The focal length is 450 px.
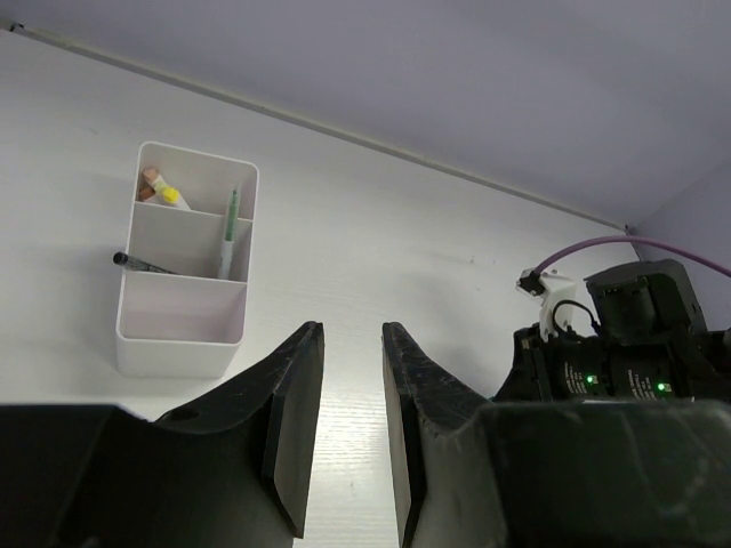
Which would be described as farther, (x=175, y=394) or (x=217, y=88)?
(x=217, y=88)

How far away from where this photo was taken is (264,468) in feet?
0.230

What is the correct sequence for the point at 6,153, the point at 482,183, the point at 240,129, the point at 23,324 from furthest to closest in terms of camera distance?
the point at 482,183 > the point at 240,129 > the point at 6,153 > the point at 23,324

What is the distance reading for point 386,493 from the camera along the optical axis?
0.415 m

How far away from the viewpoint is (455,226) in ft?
2.269

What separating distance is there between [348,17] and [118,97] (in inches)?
12.43

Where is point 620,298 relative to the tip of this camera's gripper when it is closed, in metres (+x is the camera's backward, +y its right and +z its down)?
(-0.203, 0.206, -0.002)

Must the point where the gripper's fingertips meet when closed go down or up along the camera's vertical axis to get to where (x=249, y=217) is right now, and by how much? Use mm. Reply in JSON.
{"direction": "up", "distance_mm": 72}

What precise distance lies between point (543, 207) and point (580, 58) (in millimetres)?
262

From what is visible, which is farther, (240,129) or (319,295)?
(240,129)

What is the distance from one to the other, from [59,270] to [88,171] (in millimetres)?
126

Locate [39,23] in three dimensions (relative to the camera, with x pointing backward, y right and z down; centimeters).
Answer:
(-57.4, -42.6, -33.3)

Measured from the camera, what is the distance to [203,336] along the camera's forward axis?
1.345ft

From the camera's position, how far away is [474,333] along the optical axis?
57.9 centimetres

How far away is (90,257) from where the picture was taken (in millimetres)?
420

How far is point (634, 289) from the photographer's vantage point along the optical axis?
34.5cm

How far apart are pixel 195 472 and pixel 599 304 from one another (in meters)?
0.382

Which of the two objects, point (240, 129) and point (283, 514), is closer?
point (283, 514)

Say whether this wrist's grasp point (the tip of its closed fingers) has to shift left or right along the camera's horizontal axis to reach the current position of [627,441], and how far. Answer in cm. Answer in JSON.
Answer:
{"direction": "right", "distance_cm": 2.5}

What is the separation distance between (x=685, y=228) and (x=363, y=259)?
74.3 centimetres

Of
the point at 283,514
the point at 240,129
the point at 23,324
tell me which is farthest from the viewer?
the point at 240,129

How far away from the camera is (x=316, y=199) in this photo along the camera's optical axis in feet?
1.951

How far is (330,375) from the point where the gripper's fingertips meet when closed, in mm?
323

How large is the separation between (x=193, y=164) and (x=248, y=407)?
347mm

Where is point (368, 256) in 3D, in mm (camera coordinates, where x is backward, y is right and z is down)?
(-576, 0, -31)

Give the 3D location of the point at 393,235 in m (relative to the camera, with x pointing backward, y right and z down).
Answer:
(-0.618, 0.034, -0.062)

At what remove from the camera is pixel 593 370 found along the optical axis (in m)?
0.391
